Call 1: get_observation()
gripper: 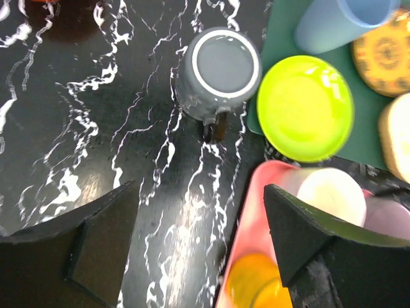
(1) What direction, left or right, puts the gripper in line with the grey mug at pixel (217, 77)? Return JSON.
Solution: {"value": "right"}
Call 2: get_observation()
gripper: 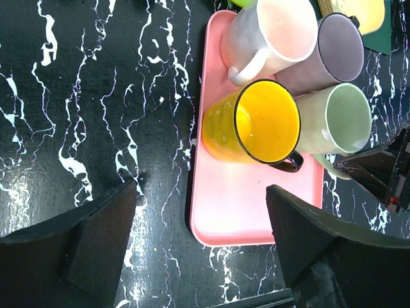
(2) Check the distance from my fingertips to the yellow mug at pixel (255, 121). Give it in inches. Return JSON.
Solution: {"value_in": 7.7}
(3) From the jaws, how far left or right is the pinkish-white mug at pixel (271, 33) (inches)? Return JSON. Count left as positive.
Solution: {"left_in": -3.3}
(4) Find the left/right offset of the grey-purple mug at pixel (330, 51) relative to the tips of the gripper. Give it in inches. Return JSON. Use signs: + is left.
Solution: {"left_in": -6.1}
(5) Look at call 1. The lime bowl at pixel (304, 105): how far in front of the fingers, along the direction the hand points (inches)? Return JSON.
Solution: {"value_in": 8.2}
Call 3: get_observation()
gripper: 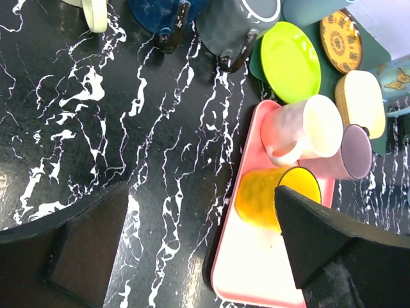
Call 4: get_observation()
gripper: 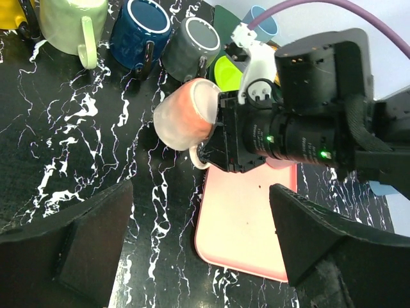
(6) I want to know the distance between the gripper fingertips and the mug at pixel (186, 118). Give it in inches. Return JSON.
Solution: {"value_in": 7.8}
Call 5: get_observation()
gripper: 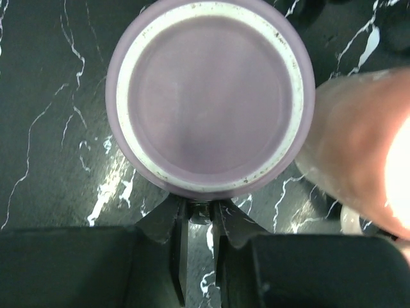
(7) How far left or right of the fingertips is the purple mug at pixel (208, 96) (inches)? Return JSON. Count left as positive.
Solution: {"left_in": -0.1}
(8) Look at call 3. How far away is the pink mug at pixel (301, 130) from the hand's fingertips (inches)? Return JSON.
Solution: {"value_in": 8.9}
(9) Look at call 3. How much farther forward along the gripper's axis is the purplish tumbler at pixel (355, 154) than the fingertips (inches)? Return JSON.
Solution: {"value_in": 6.9}
